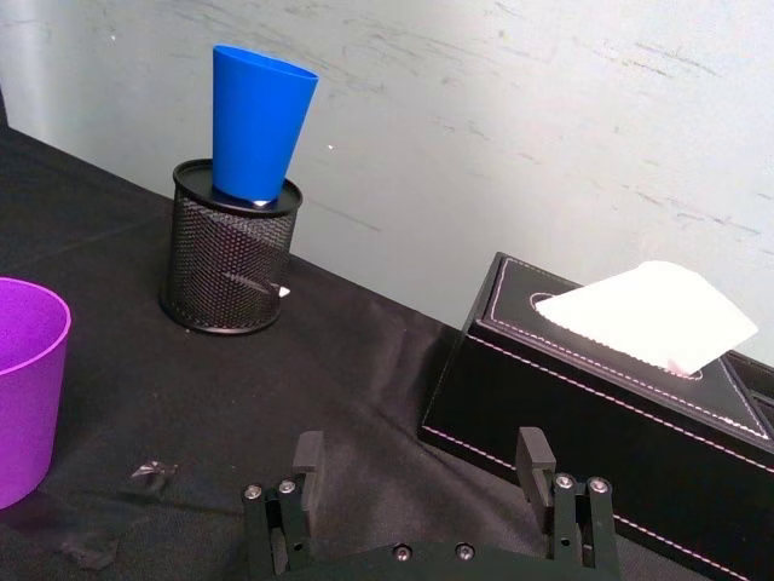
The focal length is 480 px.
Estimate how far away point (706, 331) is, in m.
0.288
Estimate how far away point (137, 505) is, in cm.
21.3
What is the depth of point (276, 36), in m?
0.664
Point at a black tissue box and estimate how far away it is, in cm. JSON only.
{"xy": [604, 398], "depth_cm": 25.5}
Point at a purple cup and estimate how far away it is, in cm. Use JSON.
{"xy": [26, 386], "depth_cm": 16.1}
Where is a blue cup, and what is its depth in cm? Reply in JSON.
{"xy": [255, 122], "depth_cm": 27.5}
